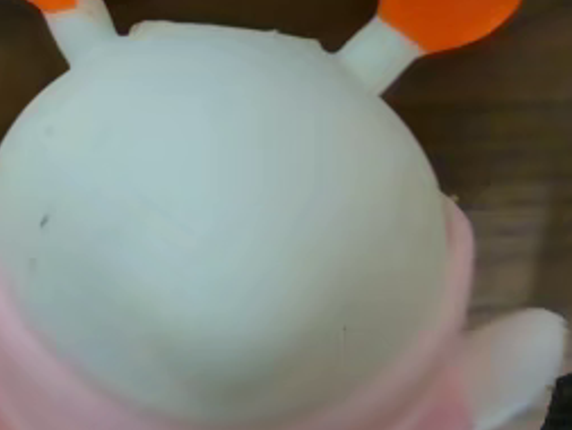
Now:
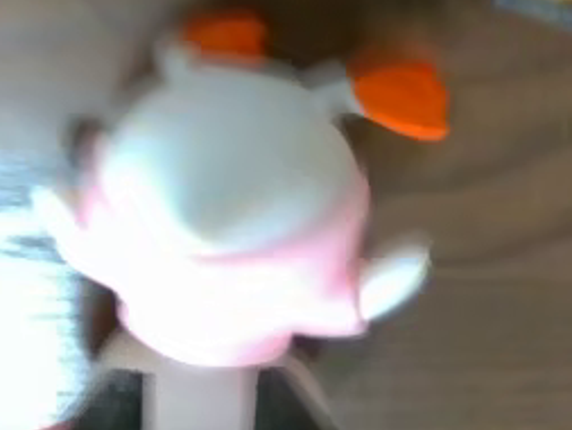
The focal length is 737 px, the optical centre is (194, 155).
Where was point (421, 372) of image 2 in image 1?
hidden
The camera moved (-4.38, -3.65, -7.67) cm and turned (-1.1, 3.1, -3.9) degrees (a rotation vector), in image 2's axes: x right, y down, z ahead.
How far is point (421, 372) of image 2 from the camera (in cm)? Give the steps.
Match in image 1: hidden, so can't triangulate
Estimated depth ≈ 18.4 cm
